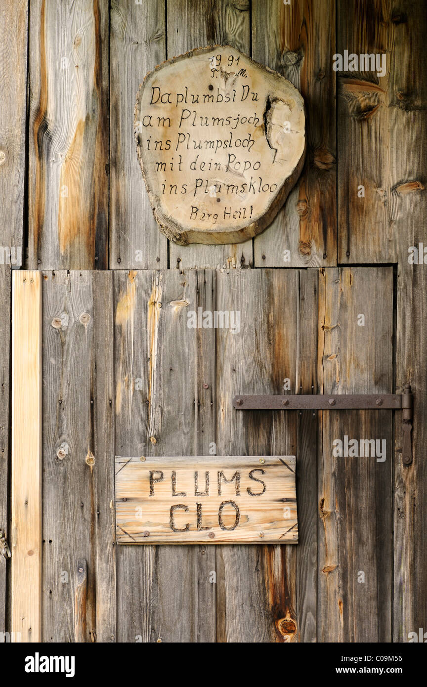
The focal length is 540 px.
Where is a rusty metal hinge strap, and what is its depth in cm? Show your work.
Position in the image: (341, 405)
Opposite edges: (235, 396), (412, 415)
Size in the image = √((412 − 235)² + (415 − 396)²) = 178 px
True size ≈ 34.9 cm
Distance from the camera = focal length × true size ÷ size in the image = 540 × 34.9 ÷ 178 = 105.9 cm
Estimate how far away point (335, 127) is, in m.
1.078
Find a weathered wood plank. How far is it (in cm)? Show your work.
Position in the image: (354, 476)
Opposite edges: (354, 641), (356, 267)
Size in the image = √((356 − 354)² + (641 − 267)²) = 374 px
True size ≈ 73.7 cm
Distance from the camera = focal length × true size ÷ size in the image = 540 × 73.7 ÷ 374 = 106.4 cm
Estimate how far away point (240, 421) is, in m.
1.075
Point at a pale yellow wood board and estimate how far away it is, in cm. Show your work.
Position in the image: (27, 454)
Opposite edges: (24, 641), (27, 273)
Size in the image = √((27 − 24)² + (641 − 273)²) = 368 px
True size ≈ 73.4 cm
Distance from the camera = focal length × true size ÷ size in the image = 540 × 73.4 ÷ 368 = 107.7 cm
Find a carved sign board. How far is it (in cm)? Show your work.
Position in the image: (218, 145)
Opposite edges: (217, 242), (218, 46)
Size in the image = √((218 − 217)² + (242 − 46)²) = 196 px
True size ≈ 38.1 cm
Distance from the camera = focal length × true size ÷ size in the image = 540 × 38.1 ÷ 196 = 105.0 cm
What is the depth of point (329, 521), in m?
1.069
